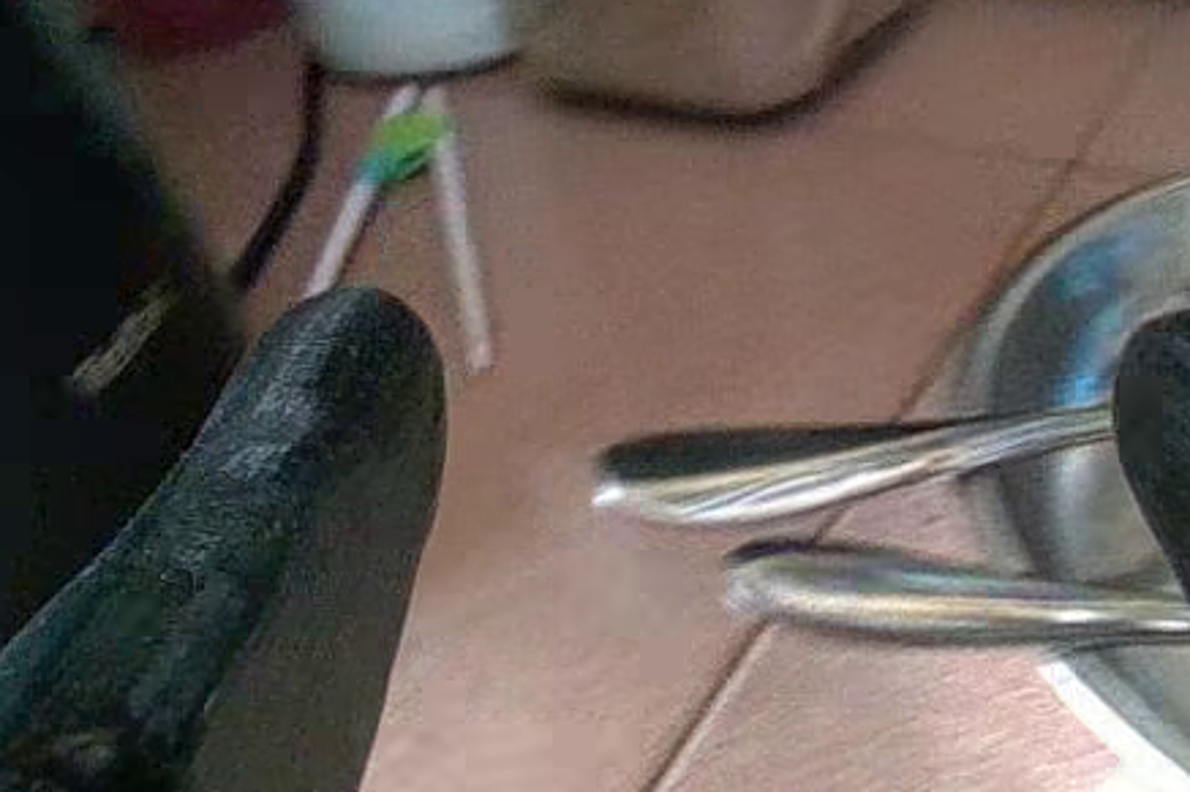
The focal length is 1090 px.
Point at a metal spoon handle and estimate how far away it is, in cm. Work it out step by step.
Position in the image: (845, 575)
Edges: (957, 644), (968, 566)
Apparent size = √((968 − 957)² + (644 − 566)²) = 79 px
True size ≈ 1.1 cm
Distance from the camera = focal length × true size / apparent size = 1090 × 1.1 / 79 = 15.2 cm
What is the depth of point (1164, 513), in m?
0.095
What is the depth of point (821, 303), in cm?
26.0
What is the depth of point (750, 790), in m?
0.169
